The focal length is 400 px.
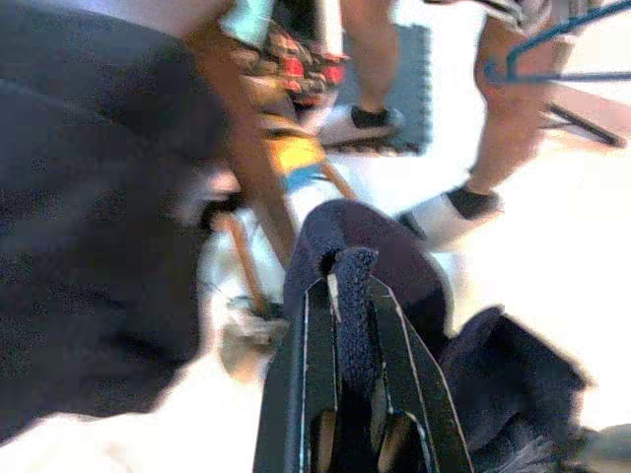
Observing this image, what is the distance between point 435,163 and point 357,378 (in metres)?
1.071

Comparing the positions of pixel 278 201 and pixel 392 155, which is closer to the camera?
pixel 278 201

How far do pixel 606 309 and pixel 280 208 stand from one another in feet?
2.440

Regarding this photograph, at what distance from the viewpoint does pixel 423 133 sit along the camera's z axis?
107.2cm

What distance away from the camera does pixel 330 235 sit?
11.3cm

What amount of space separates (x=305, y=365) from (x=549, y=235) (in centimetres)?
101.2

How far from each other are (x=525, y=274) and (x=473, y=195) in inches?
8.43

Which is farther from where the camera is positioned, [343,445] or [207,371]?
[207,371]

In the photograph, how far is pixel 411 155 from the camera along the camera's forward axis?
1.095 meters

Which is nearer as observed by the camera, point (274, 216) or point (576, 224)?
point (274, 216)

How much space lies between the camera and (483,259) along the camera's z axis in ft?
2.975

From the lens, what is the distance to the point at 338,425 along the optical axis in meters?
0.068

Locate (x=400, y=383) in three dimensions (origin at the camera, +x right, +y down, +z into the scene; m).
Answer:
(0.014, 0.025, 0.069)

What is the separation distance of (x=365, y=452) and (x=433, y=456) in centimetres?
1.3

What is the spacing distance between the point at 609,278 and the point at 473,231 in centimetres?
30.1

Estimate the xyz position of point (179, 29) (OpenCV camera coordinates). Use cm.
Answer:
(-10.1, -14.9, 28.9)

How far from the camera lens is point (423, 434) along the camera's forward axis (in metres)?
0.063

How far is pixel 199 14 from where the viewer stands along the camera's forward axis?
0.301m

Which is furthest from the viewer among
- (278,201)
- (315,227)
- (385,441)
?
(278,201)

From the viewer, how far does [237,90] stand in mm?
370

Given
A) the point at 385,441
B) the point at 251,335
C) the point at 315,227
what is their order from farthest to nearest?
the point at 251,335
the point at 315,227
the point at 385,441

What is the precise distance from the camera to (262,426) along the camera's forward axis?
0.212 feet

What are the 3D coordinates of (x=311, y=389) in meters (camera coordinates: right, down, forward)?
(-0.001, 0.026, 0.067)
